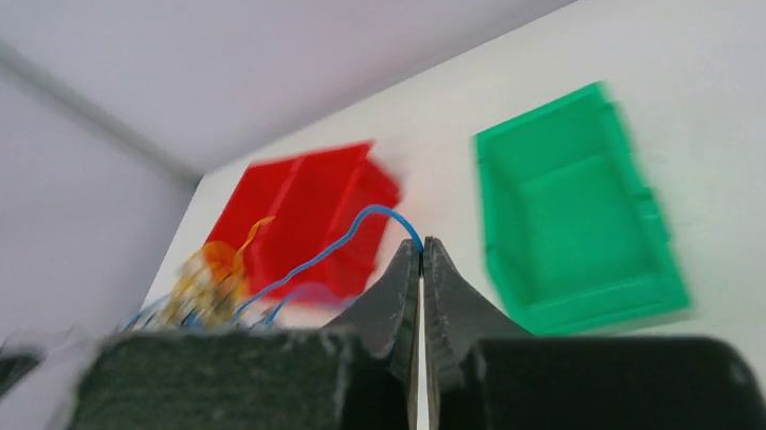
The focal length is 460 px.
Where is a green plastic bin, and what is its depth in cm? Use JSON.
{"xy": [582, 269], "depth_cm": 37.7}
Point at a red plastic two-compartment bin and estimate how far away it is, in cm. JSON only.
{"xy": [311, 189], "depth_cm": 57.5}
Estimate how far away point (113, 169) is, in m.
0.84
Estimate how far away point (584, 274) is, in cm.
37.4
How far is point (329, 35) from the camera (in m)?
0.67
